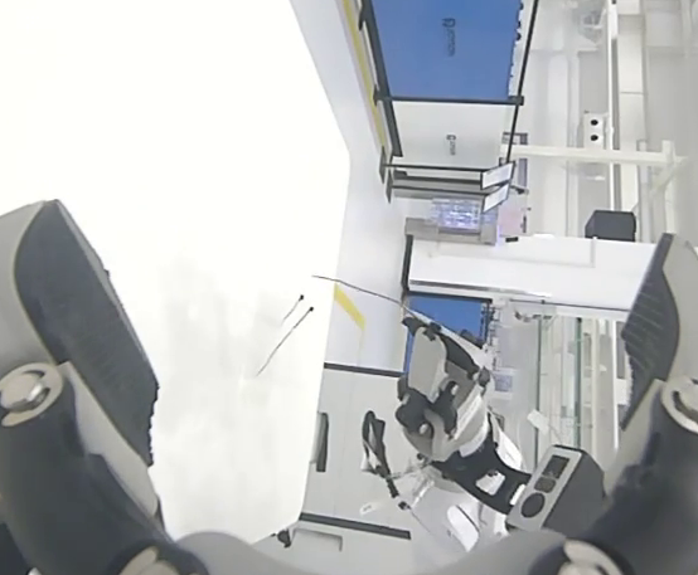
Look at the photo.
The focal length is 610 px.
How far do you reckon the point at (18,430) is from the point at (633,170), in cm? 563.1 cm
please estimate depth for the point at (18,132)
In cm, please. 28.5 cm
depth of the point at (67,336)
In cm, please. 8.9 cm
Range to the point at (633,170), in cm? 495.9 cm
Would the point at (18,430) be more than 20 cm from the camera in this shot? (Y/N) N
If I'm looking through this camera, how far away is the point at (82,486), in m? 0.073 m
